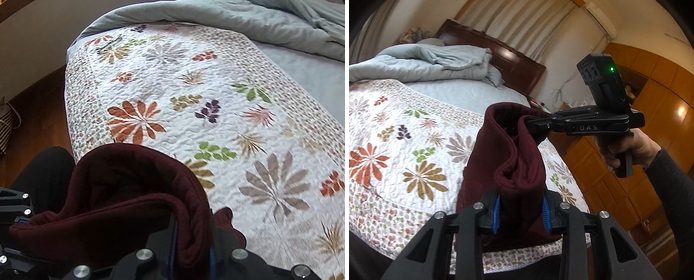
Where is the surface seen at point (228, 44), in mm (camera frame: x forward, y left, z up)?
(748, -219, 398)

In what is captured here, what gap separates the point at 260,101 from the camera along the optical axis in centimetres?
58.1

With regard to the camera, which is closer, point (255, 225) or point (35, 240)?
point (35, 240)

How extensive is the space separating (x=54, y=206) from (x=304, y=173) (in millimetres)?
637

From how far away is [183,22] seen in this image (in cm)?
84.1

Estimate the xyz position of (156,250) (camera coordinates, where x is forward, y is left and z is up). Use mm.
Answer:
(80, 8, -48)

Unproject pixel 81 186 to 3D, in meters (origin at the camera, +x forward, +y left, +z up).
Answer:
(0.145, 0.072, -0.034)

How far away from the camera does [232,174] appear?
439 millimetres

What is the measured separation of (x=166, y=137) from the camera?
51.2cm

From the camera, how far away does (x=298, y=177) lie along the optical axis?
1.348 ft

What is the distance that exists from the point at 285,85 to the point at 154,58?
479mm

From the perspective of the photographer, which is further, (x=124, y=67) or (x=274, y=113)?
(x=124, y=67)

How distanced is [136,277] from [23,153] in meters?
1.506

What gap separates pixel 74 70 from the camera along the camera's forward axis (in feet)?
2.459

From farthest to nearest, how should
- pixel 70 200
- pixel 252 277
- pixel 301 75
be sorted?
pixel 301 75
pixel 70 200
pixel 252 277

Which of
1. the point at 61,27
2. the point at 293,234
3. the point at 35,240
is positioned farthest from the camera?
the point at 61,27

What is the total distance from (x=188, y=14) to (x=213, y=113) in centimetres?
55.5

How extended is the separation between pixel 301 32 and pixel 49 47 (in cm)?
164.9

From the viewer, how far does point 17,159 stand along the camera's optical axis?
113.5 cm

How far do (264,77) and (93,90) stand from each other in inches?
23.14

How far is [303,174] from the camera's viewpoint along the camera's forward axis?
416 mm

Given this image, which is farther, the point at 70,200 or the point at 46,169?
the point at 46,169

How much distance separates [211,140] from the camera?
504 millimetres
